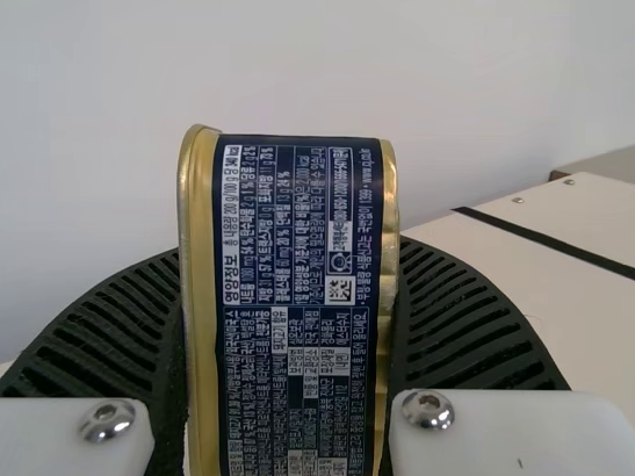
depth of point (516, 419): 2.5in
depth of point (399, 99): 19.3in
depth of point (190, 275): 3.8in
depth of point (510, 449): 2.4in
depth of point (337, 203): 3.8in
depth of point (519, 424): 2.5in
